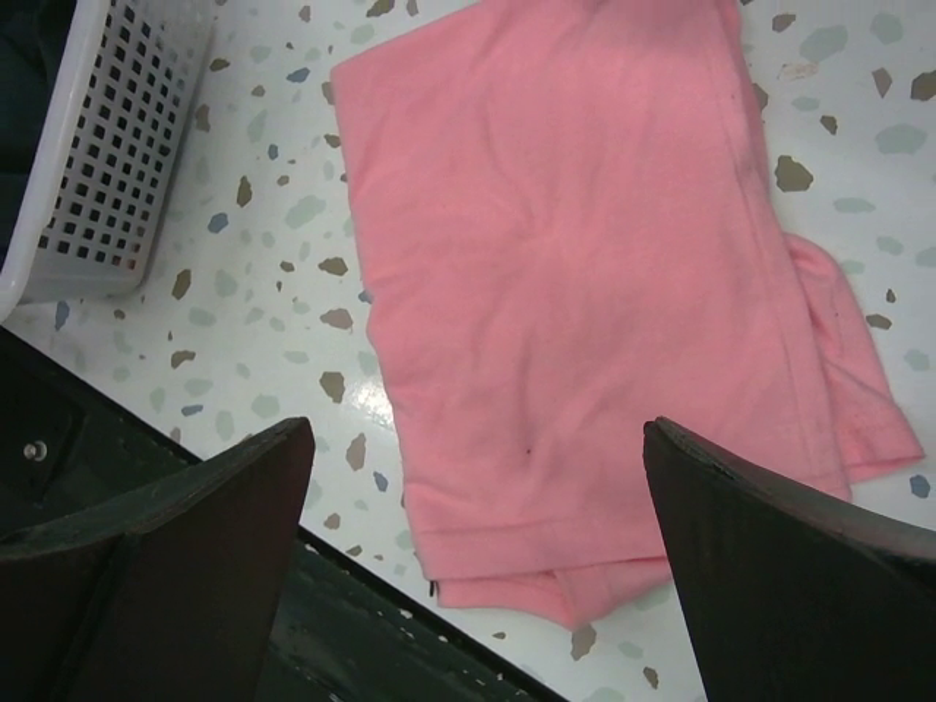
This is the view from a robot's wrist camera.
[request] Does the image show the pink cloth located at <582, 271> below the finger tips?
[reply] no
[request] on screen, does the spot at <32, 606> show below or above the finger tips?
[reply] below
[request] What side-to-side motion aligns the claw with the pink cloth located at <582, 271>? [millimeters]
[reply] 51 millimeters right
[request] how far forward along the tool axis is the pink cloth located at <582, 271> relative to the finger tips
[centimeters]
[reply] approx. 13.0 centimeters
